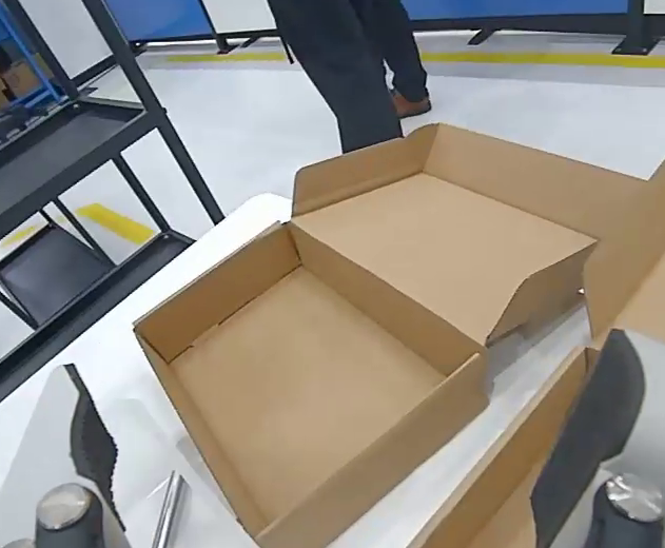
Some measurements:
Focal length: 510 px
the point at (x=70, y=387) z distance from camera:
10.2 centimeters
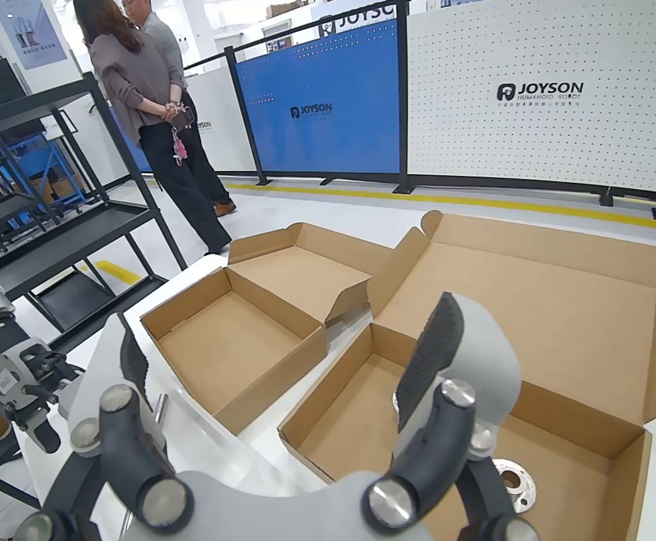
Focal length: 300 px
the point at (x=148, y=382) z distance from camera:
48.4 centimeters
